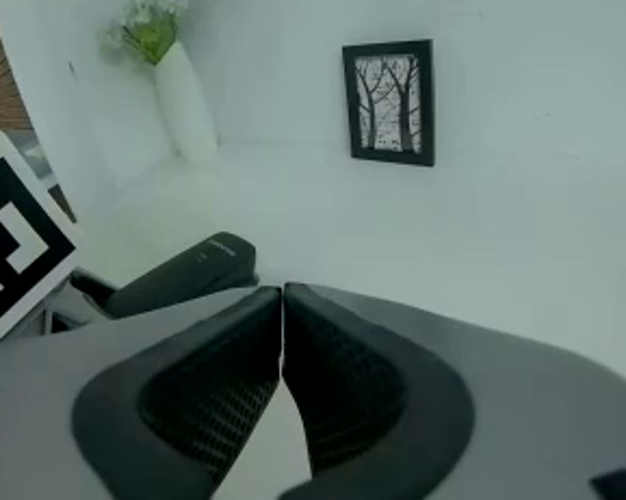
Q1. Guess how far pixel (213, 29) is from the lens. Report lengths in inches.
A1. 16.0 inches.

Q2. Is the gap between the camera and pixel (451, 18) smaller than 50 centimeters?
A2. Yes.

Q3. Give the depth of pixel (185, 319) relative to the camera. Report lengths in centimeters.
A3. 9.0 centimeters.

